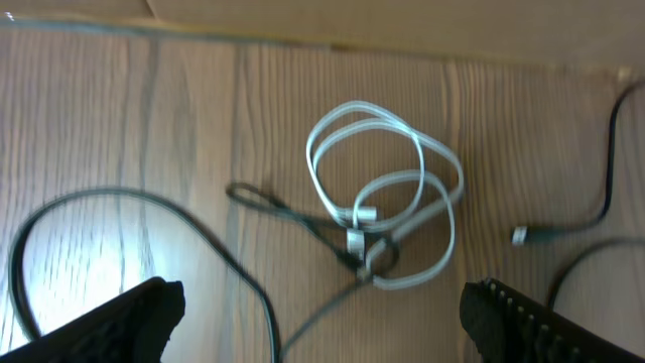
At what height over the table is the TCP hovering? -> ~0.171 m
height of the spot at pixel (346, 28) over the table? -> ~0.024 m
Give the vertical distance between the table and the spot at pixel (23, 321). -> ~0.000 m
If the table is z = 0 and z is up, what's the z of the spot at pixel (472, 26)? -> ~0.048 m
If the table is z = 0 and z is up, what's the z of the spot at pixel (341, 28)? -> ~0.023 m
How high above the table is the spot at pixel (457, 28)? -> ~0.043 m
